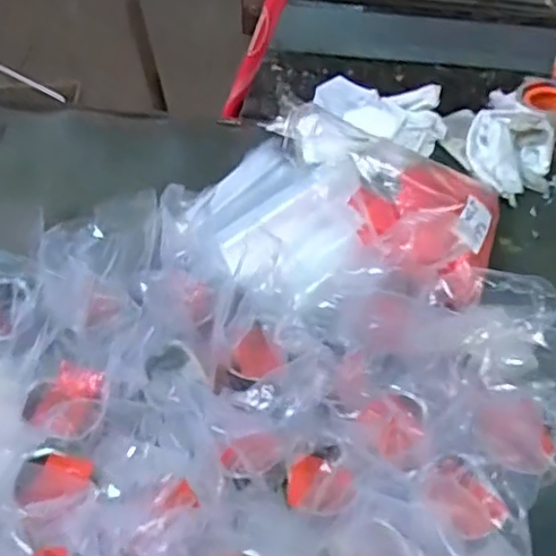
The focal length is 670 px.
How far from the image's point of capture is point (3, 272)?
625 mm

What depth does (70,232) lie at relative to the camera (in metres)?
0.606

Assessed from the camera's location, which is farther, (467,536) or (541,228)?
(541,228)

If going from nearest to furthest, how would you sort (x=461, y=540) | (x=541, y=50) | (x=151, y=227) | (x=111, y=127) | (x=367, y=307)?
1. (x=461, y=540)
2. (x=367, y=307)
3. (x=151, y=227)
4. (x=111, y=127)
5. (x=541, y=50)

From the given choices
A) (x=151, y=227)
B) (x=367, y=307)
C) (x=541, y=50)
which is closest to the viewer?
(x=367, y=307)

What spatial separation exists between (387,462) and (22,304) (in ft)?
1.144

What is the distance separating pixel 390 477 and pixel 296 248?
12.67 inches

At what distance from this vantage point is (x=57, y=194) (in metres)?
0.834

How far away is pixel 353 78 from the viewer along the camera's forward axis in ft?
3.248

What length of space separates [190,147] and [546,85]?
49.1cm

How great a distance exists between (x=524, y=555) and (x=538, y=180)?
48.4cm

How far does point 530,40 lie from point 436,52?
0.138m

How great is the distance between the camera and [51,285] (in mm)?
611

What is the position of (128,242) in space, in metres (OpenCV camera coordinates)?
(-0.139, -0.032, 0.634)

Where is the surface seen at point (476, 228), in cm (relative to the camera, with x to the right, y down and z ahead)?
(21.6, -5.4, 72.1)

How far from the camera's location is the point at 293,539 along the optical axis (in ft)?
1.667

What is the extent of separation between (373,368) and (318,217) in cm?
24.2

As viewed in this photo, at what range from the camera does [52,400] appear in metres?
0.567

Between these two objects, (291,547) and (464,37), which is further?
(464,37)

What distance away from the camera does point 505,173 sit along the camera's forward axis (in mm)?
819

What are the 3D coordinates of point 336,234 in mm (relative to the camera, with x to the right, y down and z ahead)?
(69, -50, 779)

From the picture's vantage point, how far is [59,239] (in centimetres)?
60.4

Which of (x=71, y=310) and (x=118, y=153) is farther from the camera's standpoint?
(x=118, y=153)
